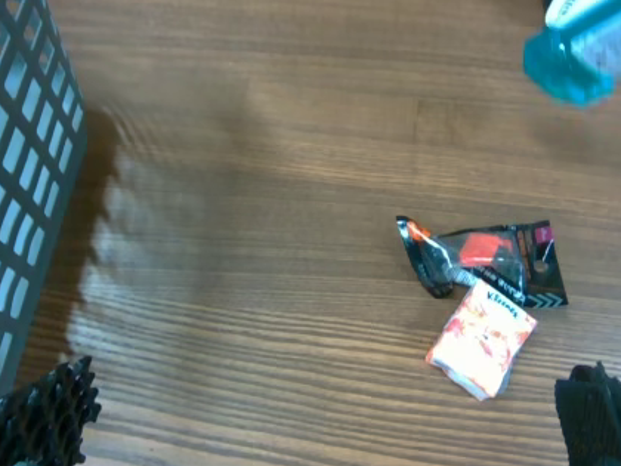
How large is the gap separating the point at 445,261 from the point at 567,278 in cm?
12.1

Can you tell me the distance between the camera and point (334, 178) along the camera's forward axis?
16.73 inches

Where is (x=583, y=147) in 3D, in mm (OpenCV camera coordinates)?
(264, -83, 452)

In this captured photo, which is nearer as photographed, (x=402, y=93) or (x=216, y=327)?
(x=216, y=327)

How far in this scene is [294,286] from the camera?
38.7 cm

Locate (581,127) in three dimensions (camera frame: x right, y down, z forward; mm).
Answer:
(268, -104, 461)

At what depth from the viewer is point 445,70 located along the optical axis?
1.566 ft

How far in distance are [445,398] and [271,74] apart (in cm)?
32.8

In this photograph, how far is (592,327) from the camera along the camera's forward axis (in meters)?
0.39

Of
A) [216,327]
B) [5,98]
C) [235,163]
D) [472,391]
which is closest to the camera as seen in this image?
[5,98]

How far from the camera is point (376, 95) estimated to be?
461mm

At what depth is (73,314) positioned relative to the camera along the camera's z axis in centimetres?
37.1

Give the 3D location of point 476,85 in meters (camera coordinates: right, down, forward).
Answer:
(0.167, -0.149, 0.473)

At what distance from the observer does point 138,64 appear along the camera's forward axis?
1.507 ft

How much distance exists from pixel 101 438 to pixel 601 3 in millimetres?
458

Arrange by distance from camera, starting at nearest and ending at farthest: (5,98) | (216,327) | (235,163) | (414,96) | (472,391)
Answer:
(5,98) < (472,391) < (216,327) < (235,163) < (414,96)

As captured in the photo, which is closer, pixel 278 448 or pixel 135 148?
pixel 278 448

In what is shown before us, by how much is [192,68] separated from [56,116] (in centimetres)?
15.8

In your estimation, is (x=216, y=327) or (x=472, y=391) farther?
(x=216, y=327)

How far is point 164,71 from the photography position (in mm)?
457

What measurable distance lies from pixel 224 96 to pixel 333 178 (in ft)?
0.43

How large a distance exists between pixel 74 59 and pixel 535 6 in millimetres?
487

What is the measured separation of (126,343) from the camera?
1.197 feet
